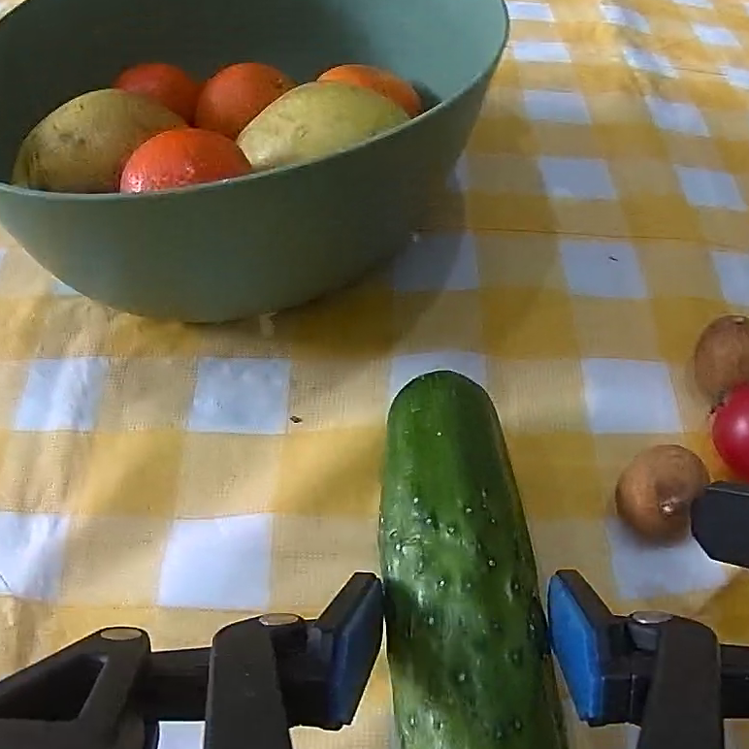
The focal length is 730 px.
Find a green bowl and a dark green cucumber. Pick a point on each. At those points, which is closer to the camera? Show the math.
Green bowl: at (304, 2), depth ≈ 28.0 cm
Dark green cucumber: at (475, 699), depth ≈ 12.1 cm
Depths: 12.1 < 28.0
Closer: dark green cucumber
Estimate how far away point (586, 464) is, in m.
0.217
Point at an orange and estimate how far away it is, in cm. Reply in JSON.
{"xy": [184, 155], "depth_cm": 17.9}
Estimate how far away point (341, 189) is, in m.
0.175
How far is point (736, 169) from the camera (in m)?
0.314
